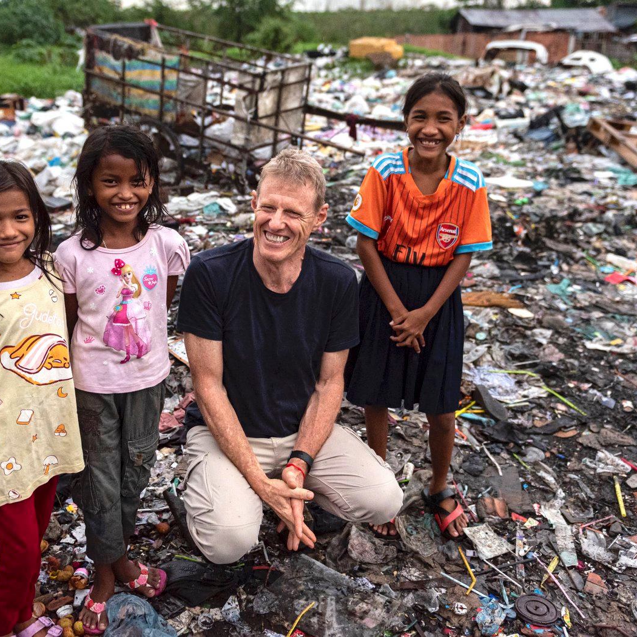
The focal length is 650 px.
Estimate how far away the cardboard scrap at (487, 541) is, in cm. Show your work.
Endpoints: (463, 528), (511, 550)
True size ~ 21.9 cm
Size in the image = sqrt((511 - 463)**2 + (550 - 528)**2) = 53 px
Depth = focal length * true size / size in the image = 650 * 21.9 / 53 = 268.6 cm
